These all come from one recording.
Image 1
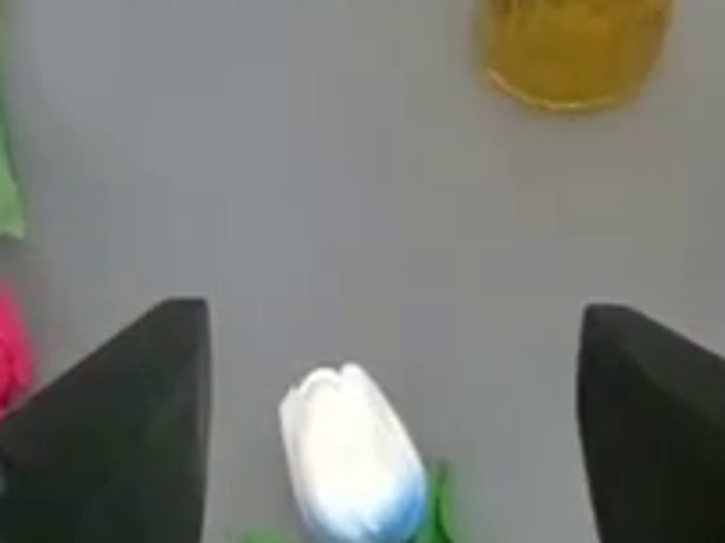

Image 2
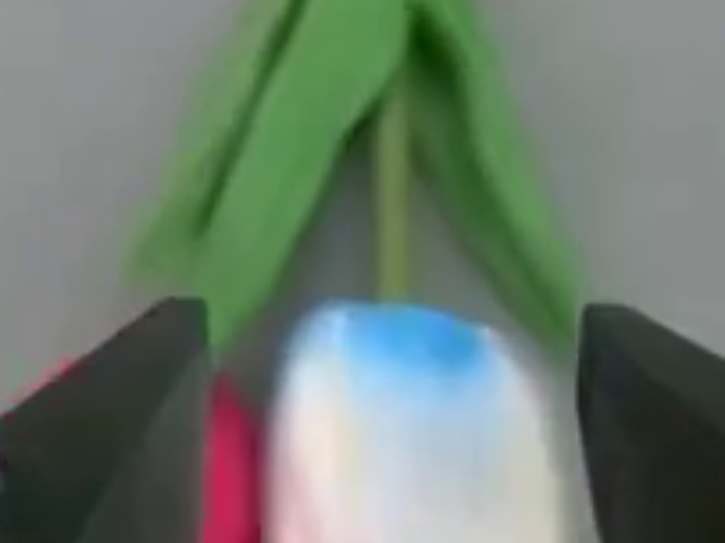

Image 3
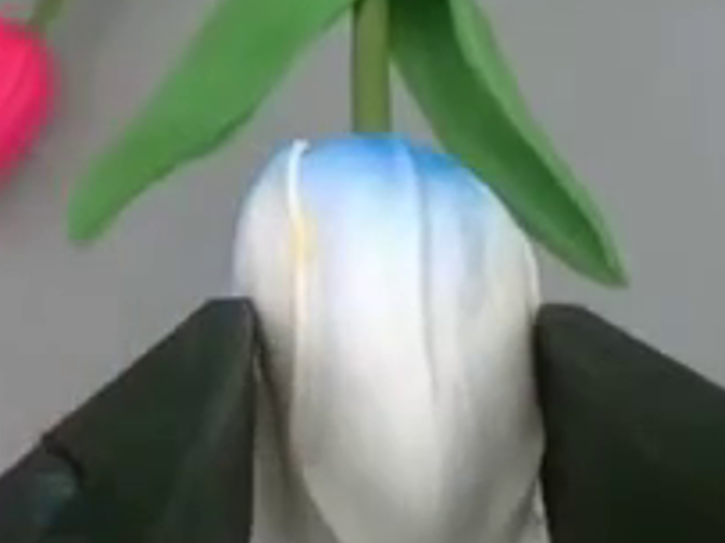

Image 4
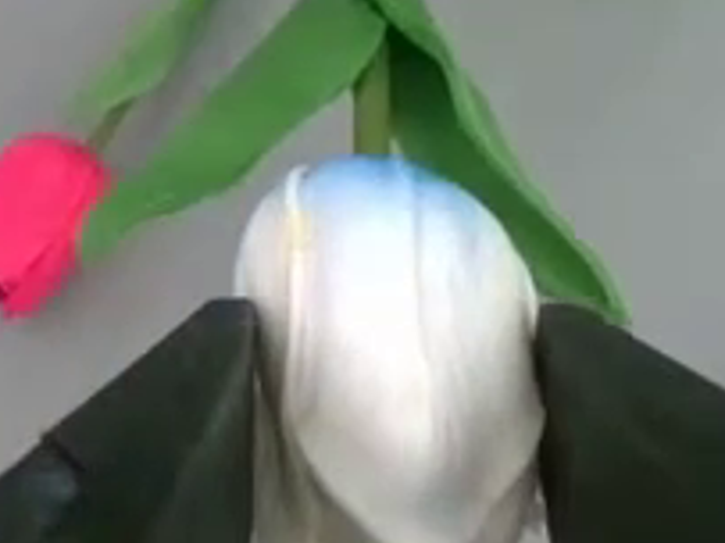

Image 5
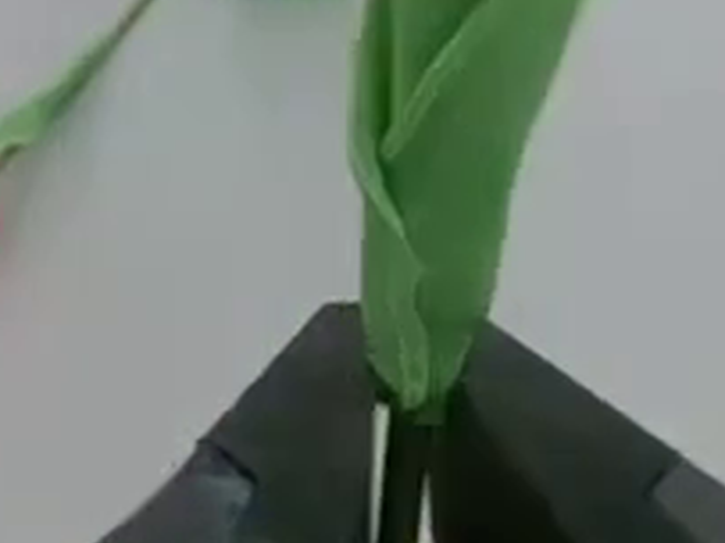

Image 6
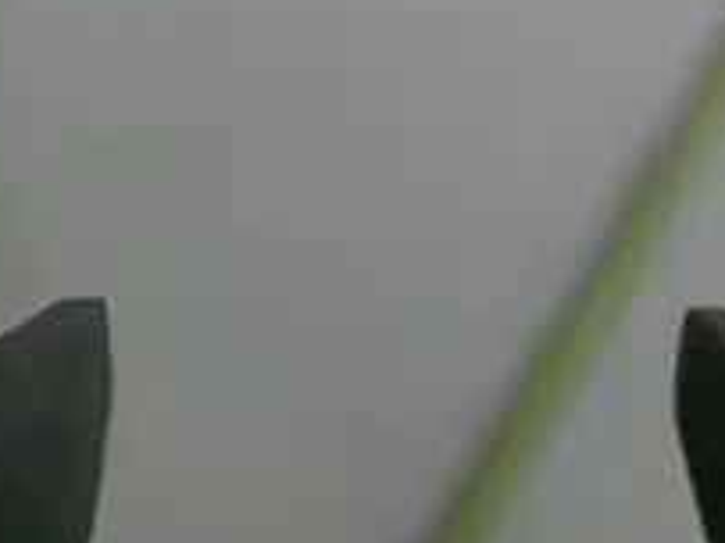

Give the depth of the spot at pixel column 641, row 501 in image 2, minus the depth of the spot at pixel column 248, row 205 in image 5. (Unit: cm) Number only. -35.0
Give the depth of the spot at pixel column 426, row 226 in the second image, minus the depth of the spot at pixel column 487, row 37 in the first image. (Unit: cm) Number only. -19.1
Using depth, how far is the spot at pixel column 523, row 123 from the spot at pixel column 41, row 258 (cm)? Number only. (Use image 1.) 15.7
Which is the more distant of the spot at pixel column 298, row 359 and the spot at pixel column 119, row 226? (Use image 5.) spot at pixel column 119, row 226
